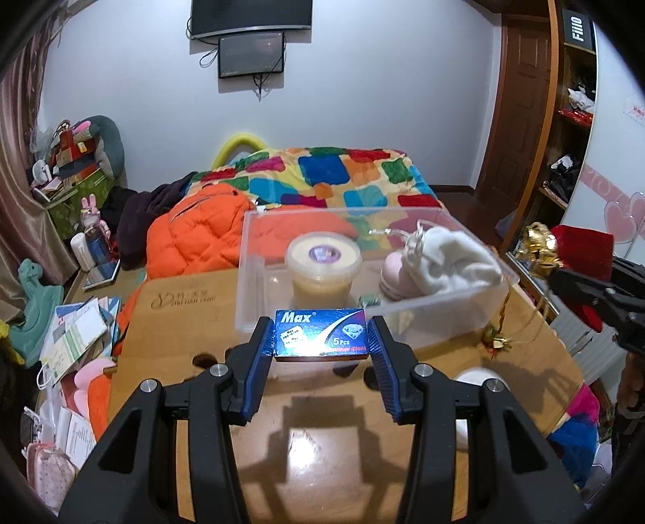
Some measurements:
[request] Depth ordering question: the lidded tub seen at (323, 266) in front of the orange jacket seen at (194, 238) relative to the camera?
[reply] yes
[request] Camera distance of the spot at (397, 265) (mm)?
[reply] The spot at (397, 265) sits about 256 millimeters away.
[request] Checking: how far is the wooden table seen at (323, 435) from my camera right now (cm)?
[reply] Looks like 14.9 centimeters.
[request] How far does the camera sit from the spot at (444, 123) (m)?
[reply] About 1.696 meters.
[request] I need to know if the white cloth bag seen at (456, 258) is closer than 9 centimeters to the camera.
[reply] no
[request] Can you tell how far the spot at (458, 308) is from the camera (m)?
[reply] Close to 0.184 meters.
